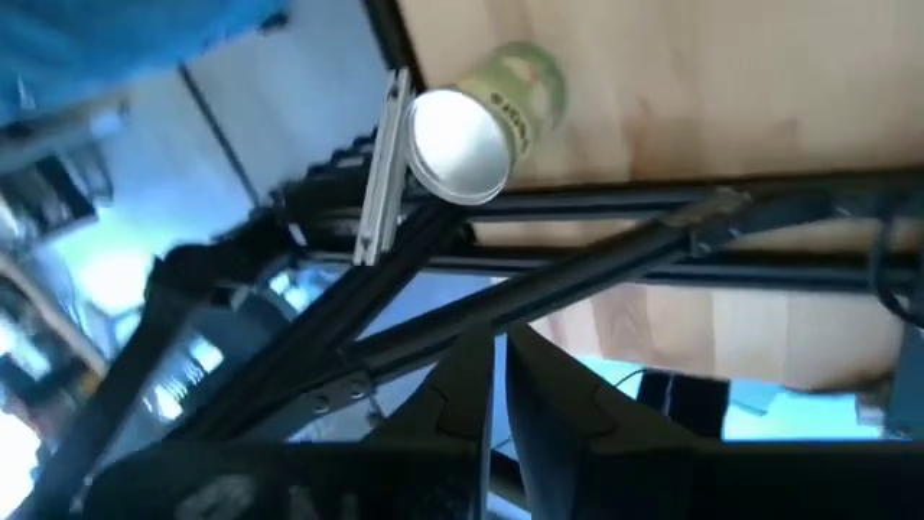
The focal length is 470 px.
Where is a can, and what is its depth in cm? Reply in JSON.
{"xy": [480, 122], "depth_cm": 24.9}
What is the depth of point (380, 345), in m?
0.25
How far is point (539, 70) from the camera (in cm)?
28.2
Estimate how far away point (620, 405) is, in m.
0.06
